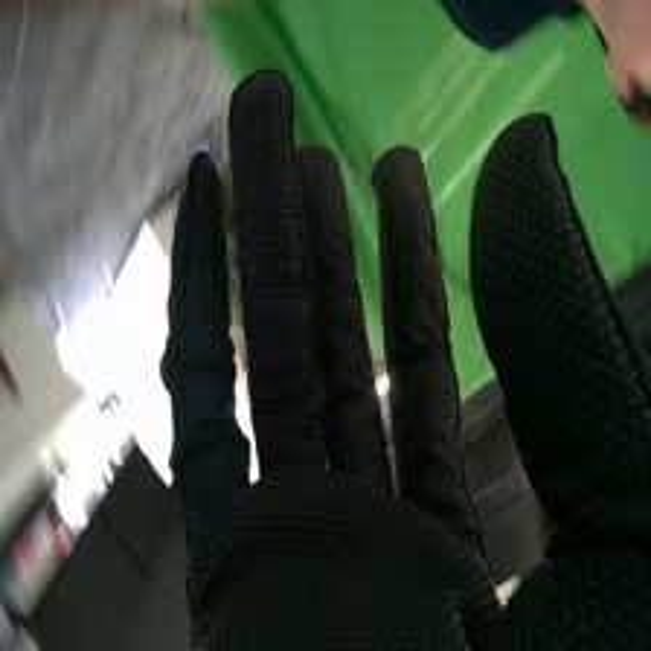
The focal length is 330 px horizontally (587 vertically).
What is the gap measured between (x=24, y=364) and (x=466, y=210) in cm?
204.4

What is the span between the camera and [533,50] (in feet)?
3.673

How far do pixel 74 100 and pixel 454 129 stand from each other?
1451mm

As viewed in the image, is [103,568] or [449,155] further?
[449,155]

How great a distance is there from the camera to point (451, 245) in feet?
4.550

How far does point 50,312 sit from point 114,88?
3.583ft

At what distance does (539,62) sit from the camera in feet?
3.677

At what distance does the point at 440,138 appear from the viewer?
1.258 metres

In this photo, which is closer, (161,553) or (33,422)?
(161,553)

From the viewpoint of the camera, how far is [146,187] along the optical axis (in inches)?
78.48

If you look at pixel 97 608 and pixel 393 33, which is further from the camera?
pixel 393 33

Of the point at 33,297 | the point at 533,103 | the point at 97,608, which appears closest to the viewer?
the point at 97,608

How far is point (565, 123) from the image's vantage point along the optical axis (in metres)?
1.132

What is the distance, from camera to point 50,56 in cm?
108.5

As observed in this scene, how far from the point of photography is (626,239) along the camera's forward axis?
3.806 feet

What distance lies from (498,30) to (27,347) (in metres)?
2.047

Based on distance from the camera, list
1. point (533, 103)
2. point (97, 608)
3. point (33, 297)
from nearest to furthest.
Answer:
point (97, 608), point (533, 103), point (33, 297)

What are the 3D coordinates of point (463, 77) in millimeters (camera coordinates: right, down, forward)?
(492, -506, 1191)

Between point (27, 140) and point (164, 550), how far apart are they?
3.664 ft

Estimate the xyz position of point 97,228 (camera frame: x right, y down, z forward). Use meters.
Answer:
(-1.299, -0.301, 1.828)

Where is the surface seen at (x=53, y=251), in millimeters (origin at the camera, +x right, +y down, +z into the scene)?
(-1396, -206, 1652)

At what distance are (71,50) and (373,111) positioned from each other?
1079 millimetres

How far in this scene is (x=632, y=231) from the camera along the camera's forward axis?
3.754 feet
